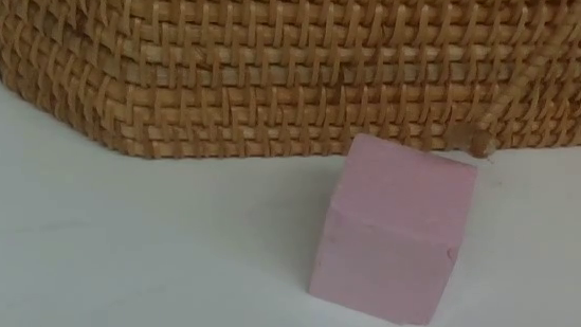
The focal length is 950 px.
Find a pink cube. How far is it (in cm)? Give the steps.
Pixel: (392, 236)
Edge pixels: (369, 314), (417, 150)
Span in the image = √((417 − 369)² + (314 − 150)²) = 171 px
Real span ≈ 4.7 cm
Depth = focal length × real span / span in the image = 950 × 4.7 / 171 = 26.1 cm
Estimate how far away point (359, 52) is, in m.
0.28
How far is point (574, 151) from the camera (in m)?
0.33
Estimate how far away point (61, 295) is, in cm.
26.1
